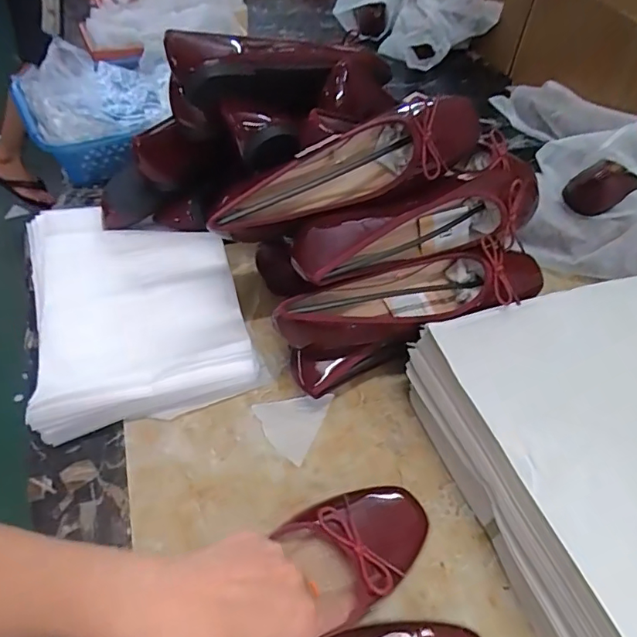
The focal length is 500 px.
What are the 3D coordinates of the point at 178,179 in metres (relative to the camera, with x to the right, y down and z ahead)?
(-0.166, -0.165, 0.595)

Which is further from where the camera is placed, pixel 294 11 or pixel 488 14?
pixel 294 11

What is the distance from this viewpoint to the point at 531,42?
40.04 inches

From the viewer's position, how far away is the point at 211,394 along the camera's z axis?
0.491 m

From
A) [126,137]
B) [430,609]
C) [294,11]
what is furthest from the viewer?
[294,11]

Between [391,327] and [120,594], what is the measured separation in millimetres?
282

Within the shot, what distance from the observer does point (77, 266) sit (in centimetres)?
58.3

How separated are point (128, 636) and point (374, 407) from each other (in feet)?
0.952

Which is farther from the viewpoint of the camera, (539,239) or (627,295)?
(539,239)

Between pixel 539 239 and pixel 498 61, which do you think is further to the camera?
pixel 498 61

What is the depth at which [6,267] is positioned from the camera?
2049 mm

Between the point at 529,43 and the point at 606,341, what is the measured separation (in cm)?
84.3

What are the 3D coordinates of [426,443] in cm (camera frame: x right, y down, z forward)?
(10.2, 11.8, 47.4)

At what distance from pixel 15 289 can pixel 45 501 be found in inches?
78.81

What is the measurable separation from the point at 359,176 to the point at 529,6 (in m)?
0.791

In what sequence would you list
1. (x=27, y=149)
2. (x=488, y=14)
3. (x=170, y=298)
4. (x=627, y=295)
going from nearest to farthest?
(x=627, y=295) → (x=170, y=298) → (x=488, y=14) → (x=27, y=149)

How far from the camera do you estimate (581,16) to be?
0.948 meters

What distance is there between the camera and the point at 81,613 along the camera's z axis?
26.4cm

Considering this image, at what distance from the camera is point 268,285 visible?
1.938ft

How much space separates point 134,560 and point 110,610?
28mm

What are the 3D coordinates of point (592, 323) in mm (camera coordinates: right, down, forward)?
(244, 4, 445)

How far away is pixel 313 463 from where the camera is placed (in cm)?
45.2

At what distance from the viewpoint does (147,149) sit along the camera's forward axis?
22.10 inches
